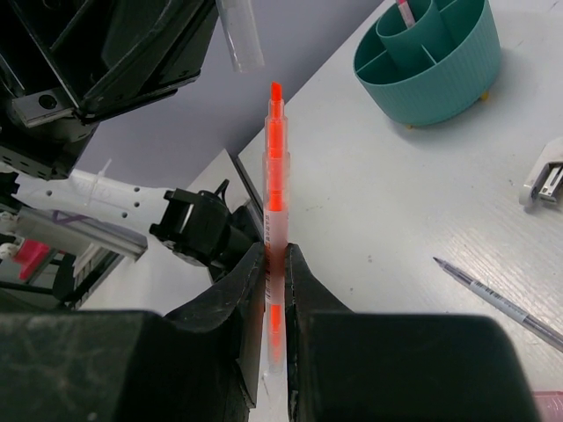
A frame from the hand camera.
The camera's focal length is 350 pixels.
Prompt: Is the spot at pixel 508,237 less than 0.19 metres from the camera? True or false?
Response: False

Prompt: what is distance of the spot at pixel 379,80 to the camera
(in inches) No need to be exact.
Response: 17 inches

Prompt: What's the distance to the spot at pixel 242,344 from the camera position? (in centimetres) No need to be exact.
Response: 6 centimetres

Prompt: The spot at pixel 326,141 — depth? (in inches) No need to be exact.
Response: 21 inches

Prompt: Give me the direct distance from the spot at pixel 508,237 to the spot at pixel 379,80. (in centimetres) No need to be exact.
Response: 23 centimetres

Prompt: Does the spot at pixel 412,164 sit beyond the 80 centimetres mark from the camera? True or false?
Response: False

